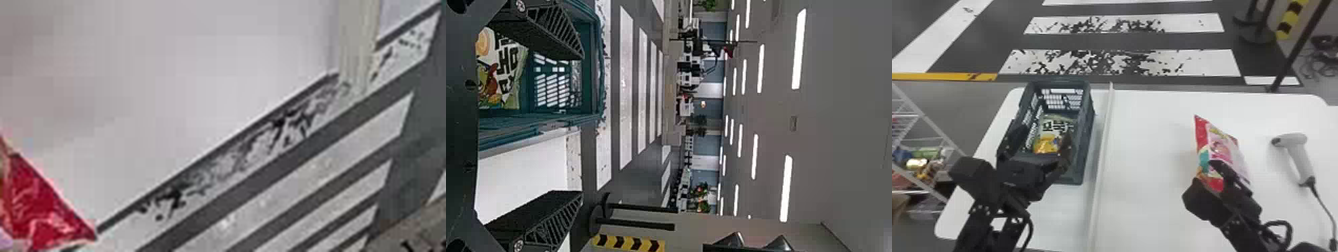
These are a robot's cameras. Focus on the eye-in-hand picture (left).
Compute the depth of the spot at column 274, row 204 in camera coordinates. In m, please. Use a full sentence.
The camera is separated from the spot at column 274, row 204 by 3.45 metres.
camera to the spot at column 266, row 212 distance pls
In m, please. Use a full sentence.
The camera sees the spot at column 266, row 212 at a depth of 3.48 metres.
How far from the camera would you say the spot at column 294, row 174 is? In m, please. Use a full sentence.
In this image, the depth of the spot at column 294, row 174 is roughly 3.25 metres.
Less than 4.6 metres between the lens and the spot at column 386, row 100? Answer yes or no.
yes
